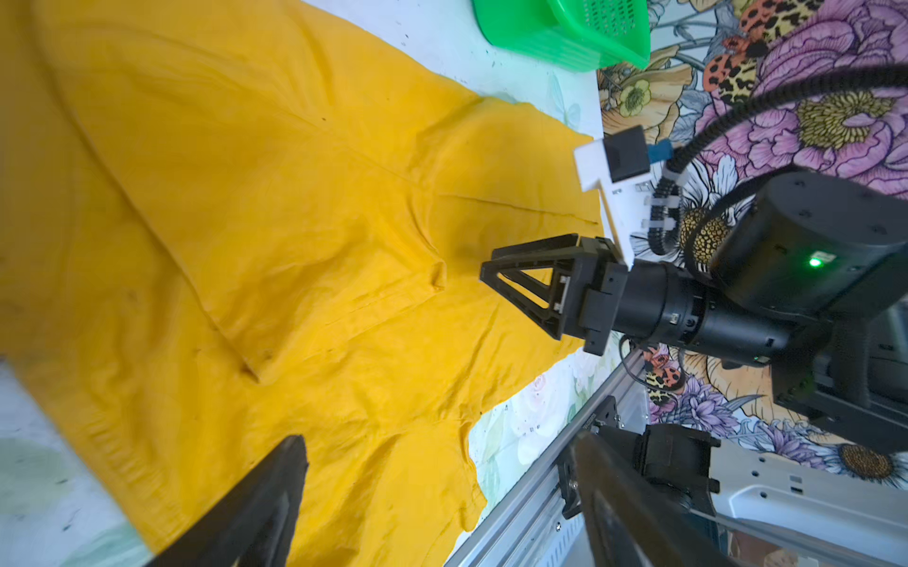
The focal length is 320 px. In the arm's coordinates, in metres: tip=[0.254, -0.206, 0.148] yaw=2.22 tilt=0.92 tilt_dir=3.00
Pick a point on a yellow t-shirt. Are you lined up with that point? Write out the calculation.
Yellow t-shirt: pixel (263, 195)
Going straight down, the gripper lands at: (286, 387)
Error right in the image ≈ -0.021 m
Error up in the image ≈ 0.104 m
Image right, in the arm's axes = (cos(yaw), sin(yaw)) = (cos(2.22), sin(2.22)) = (-0.605, 0.797)
Image up, in the arm's axes = (-sin(yaw), cos(yaw)) = (-0.797, -0.605)
Move = error right × image right + error up × image up = -0.021 × (-0.605, 0.797) + 0.104 × (-0.797, -0.605) = (-0.070, -0.080) m
Target = tip + move = (0.254, -0.206) + (-0.070, -0.080) = (0.184, -0.286) m
Length of the move = √((-0.070)² + (-0.080)²) = 0.106 m
Lined up (within 0.02 m)? 0.106 ≥ 0.02, so no
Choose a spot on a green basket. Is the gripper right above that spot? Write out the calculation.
Green basket: pixel (578, 34)
Going straight down, the gripper lands at: (286, 387)
Error right in the image ≈ 0.223 m
Error up in the image ≈ 0.294 m
Image right, in the arm's axes = (cos(yaw), sin(yaw)) = (cos(2.22), sin(2.22)) = (-0.605, 0.797)
Image up, in the arm's axes = (-sin(yaw), cos(yaw)) = (-0.797, -0.605)
Move = error right × image right + error up × image up = 0.223 × (-0.605, 0.797) + 0.294 × (-0.797, -0.605) = (-0.369, 0.000) m
Target = tip + move = (0.254, -0.206) + (-0.369, 0.000) = (-0.115, -0.206) m
Length of the move = √((-0.369)² + 0.000²) = 0.369 m
Lined up (within 0.02 m)? 0.369 ≥ 0.02, so no
